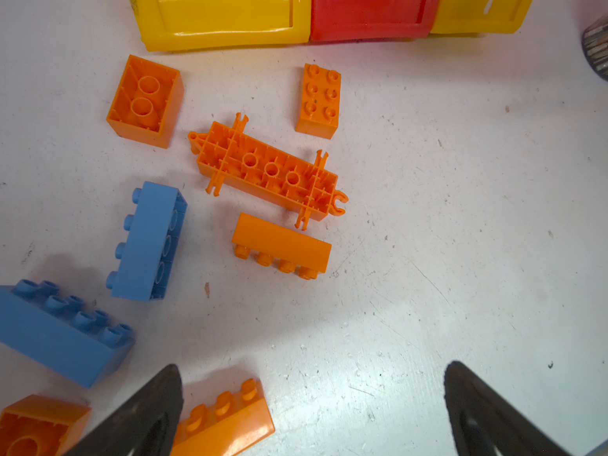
Shifting my gaze from the orange brick at (321,82) to the orange lego at (146,105) in this shot, do my eyes move left or right?
left
Counting items across the picture from one side, which side, right or left, should you count from for the orange lego at (146,105) to be counted before the orange brick at (321,82)?
left
If this scene were split into depth-ordered layers for compositing, would the layer for the blue brick at (70,339) sit below the layer for the orange brick at (321,82)?
no
If the camera had to dodge the blue brick at (70,339), which way should it dodge, right or left?
right
